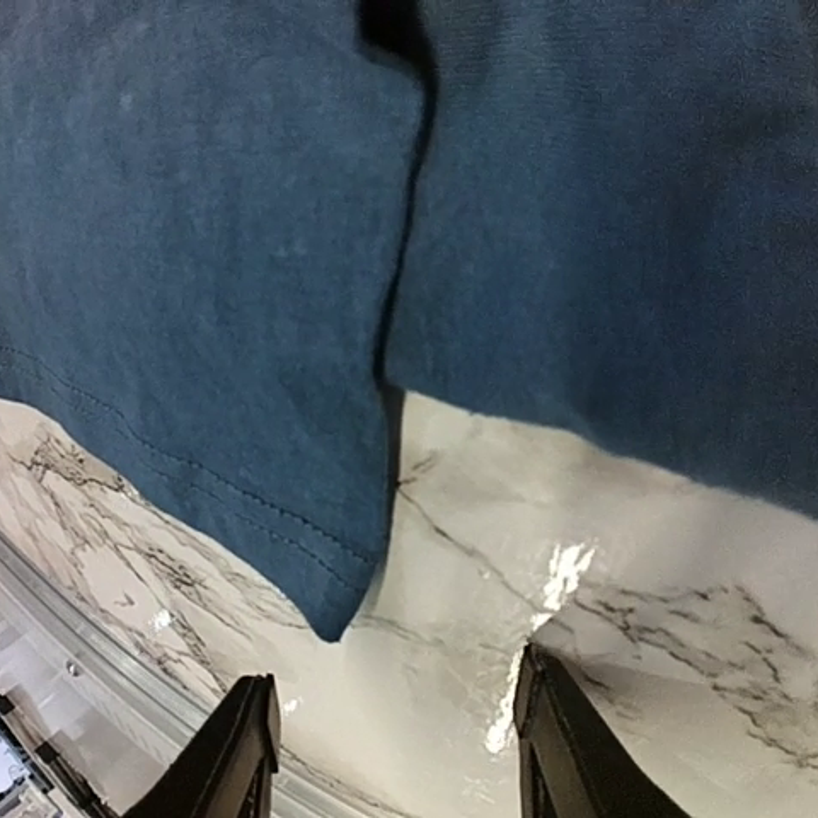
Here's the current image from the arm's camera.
Is the gripper more to the left than the navy cloth at 207,225 is?
(A) Yes
(B) No
Answer:
B
would 5 centimetres of forward travel leave the gripper short of the navy cloth at 207,225
(A) No
(B) Yes
Answer:
A
Up or down, and how much, to bring the fingers in line with the navy cloth at 207,225 in the wrist camera picture?
(A) 8 centimetres up
(B) 8 centimetres down
Answer:
A
